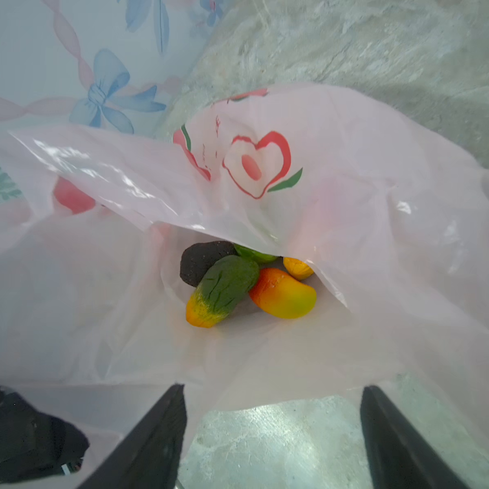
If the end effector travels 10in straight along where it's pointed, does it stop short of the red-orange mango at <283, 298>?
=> no
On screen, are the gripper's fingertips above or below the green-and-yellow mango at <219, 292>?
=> below
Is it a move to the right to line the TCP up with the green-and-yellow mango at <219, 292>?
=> no
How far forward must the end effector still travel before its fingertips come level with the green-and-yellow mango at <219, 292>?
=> about 15.5cm
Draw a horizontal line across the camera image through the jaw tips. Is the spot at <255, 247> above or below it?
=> above
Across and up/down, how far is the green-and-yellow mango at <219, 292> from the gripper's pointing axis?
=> left: 5.7cm and down: 6.9cm
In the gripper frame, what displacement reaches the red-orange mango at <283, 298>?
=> right: 0.4cm, down: 8.1cm and forward: 16.3cm
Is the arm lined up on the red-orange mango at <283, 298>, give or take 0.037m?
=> no
